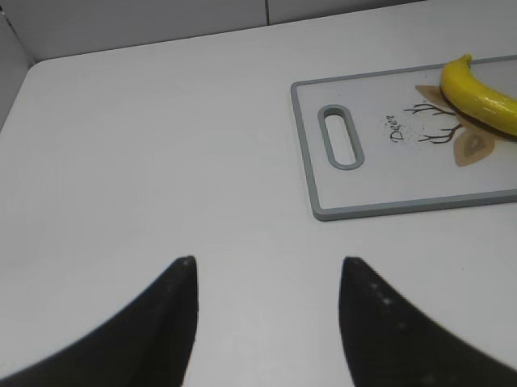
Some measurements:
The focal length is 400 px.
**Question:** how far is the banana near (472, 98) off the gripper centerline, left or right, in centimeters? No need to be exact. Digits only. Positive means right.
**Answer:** +23

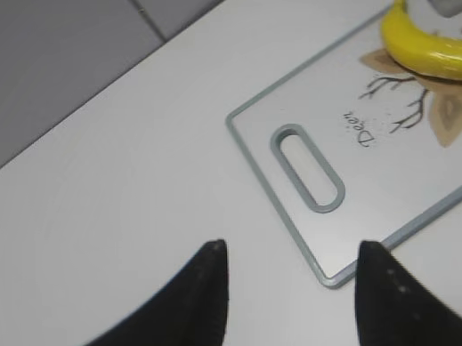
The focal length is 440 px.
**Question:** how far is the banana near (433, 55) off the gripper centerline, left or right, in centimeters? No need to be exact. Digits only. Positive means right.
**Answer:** +14

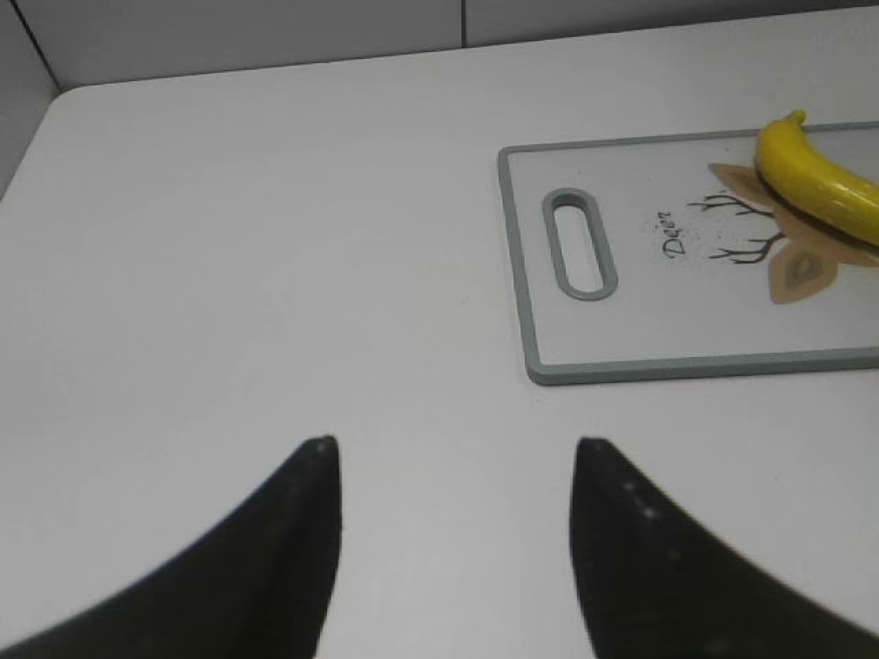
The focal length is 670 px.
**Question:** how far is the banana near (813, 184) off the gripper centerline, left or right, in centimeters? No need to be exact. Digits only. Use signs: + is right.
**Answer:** +24

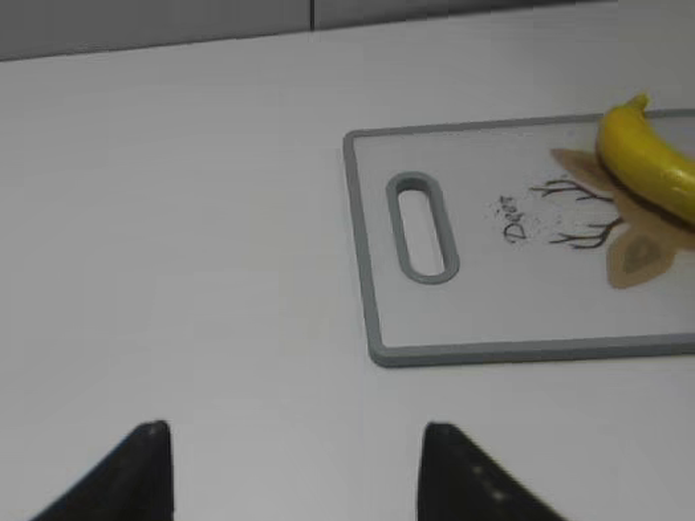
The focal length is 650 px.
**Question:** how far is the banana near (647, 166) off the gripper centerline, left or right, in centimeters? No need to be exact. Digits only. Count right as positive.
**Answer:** +24

